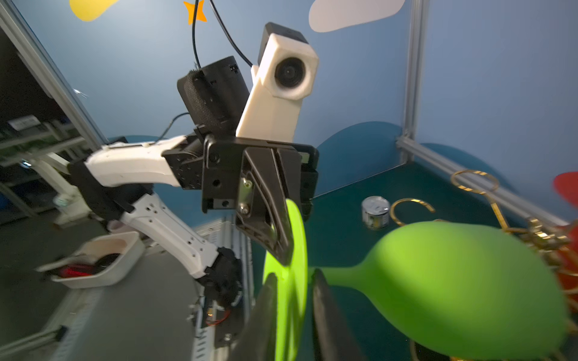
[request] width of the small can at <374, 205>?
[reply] Best guess: 7.2 centimeters.
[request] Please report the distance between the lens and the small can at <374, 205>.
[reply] The small can at <374, 205> sits about 60.5 centimeters away.
